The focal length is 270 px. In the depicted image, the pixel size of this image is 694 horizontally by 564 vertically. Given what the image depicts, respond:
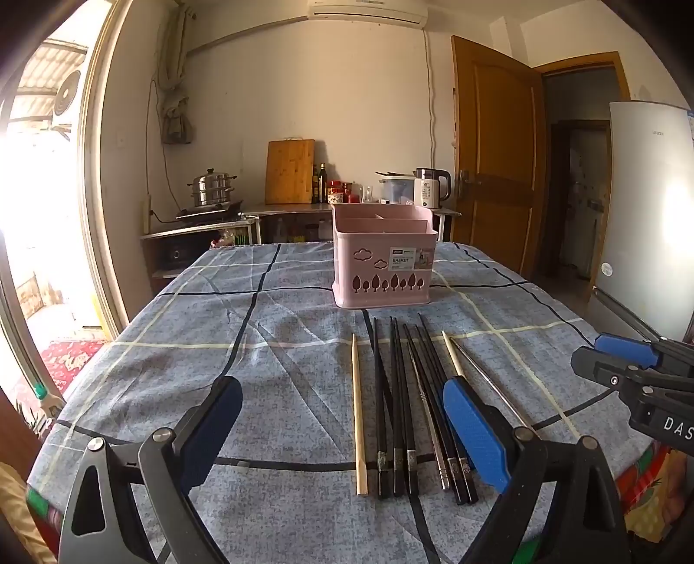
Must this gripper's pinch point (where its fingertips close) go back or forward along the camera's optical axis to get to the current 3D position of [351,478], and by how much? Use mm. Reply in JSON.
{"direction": "forward", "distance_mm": 29}

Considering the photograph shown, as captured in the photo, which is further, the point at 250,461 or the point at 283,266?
the point at 283,266

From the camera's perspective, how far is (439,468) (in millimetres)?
161

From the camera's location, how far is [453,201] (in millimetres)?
1457

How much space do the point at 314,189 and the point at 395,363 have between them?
1.596 meters

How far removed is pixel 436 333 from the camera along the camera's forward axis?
0.325 m

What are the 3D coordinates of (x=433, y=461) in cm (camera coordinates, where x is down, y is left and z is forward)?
(11.9, -6.8, 16.9)

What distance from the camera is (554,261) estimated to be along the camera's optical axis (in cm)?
255.3

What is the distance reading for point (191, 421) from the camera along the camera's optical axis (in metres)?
0.070

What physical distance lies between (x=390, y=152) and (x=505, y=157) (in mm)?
782

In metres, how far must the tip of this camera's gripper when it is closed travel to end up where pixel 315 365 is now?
0.145

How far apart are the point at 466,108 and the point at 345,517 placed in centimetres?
181.6

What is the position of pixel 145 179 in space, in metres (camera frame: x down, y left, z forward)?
(-0.741, 1.179, 1.133)

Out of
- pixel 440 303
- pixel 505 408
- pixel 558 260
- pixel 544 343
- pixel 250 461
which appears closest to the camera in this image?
pixel 250 461

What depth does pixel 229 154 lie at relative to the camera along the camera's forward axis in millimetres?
1496

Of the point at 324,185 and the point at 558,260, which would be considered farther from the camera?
the point at 558,260

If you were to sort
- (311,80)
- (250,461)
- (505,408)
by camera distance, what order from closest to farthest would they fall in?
1. (250,461)
2. (505,408)
3. (311,80)

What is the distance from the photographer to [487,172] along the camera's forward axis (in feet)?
4.399

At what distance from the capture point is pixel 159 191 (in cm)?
130.6

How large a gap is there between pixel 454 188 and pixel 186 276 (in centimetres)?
151.3

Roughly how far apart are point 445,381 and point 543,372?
0.134 metres

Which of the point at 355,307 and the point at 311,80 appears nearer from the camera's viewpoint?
the point at 355,307

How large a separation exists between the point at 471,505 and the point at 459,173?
1640 mm

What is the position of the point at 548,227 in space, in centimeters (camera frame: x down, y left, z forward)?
(-89.4, -238.0, 233.9)

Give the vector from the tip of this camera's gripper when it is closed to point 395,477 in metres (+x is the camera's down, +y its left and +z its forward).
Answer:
(0.087, -0.037, 0.026)

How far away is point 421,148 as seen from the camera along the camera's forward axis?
1584 millimetres

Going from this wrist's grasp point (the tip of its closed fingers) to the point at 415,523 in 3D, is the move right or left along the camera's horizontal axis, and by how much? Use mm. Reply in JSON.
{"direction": "right", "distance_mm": 47}
